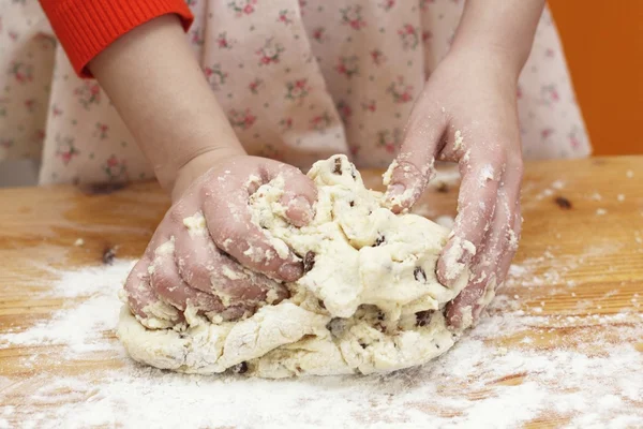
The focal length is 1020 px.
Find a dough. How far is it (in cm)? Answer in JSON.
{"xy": [330, 300], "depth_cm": 59.5}
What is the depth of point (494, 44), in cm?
71.8
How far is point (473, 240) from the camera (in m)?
0.626
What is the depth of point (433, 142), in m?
0.668
